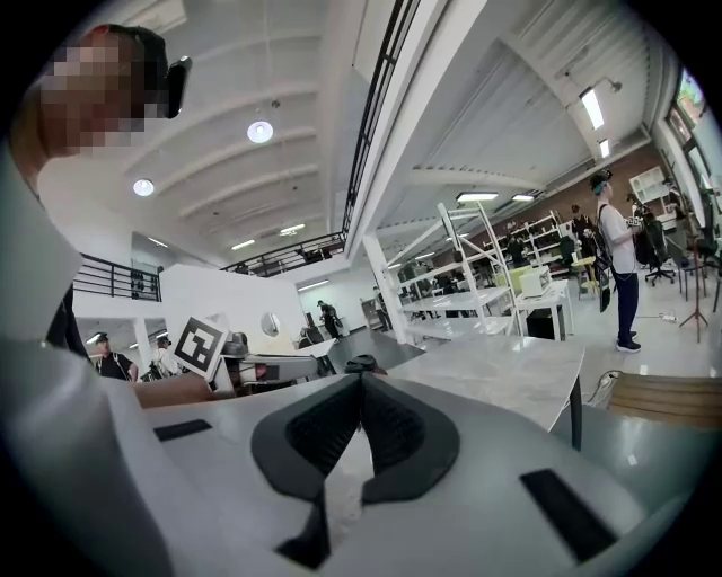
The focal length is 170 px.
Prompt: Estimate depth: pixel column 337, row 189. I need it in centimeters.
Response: roughly 531.5 centimeters

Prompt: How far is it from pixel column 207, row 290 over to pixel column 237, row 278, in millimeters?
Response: roughly 776 millimeters

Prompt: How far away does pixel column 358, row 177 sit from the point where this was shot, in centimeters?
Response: roughly 305.3 centimeters

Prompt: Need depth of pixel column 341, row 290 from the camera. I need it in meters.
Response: roughly 6.152 meters

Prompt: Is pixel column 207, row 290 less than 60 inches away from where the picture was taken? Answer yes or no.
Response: no

